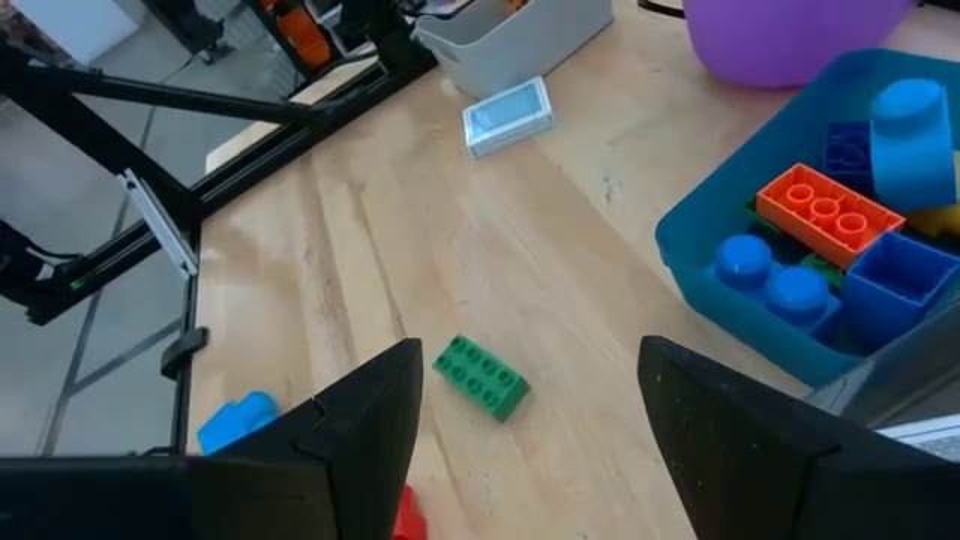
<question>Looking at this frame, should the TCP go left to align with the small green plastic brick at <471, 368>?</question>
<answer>yes</answer>
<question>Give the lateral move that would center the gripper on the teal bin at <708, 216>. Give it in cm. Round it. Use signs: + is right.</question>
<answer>13</answer>
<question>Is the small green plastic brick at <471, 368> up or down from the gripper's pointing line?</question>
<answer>down</answer>
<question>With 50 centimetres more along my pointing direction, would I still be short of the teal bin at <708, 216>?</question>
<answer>no</answer>
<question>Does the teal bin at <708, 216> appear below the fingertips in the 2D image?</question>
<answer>no</answer>
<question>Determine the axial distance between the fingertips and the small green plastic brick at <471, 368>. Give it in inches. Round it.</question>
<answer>8</answer>
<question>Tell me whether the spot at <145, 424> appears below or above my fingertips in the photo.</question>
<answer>below</answer>
